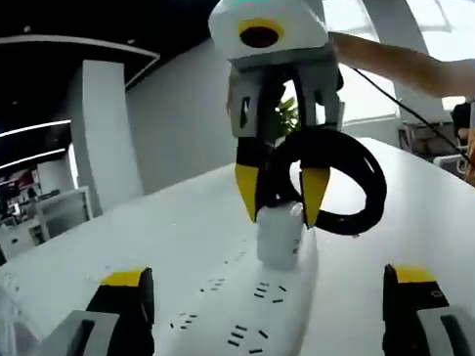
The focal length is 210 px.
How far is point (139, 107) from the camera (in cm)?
288.7
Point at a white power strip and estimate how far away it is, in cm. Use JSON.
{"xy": [235, 325], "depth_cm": 10.5}
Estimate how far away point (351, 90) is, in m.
2.104
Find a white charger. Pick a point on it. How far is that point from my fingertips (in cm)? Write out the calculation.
Where the fingertips would meet: pixel (259, 254), depth ≈ 12.4 cm
White charger: pixel (280, 236), depth ≈ 16.1 cm
Ahead = object depth − fingertip depth = 16.1 − 12.4 = 3.7 cm
Right of the fingertips ≈ 1.5 cm
Down from the fingertips ≈ -0.2 cm
Total distance = √(ahead² + right² + down²) = √(3.7² + 1.5² + (-0.2)²) = 4.0 cm
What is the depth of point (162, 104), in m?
2.748
